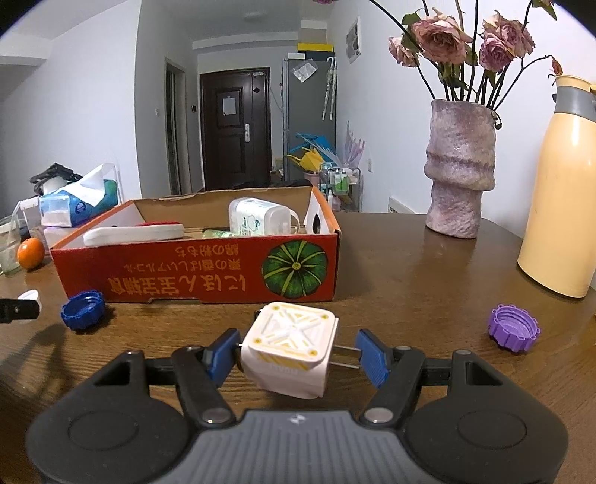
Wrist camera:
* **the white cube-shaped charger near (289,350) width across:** 3.9 centimetres.
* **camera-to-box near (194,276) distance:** 25.0 centimetres.
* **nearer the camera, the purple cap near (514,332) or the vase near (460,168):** The purple cap.
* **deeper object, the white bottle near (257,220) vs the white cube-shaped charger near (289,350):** The white bottle.
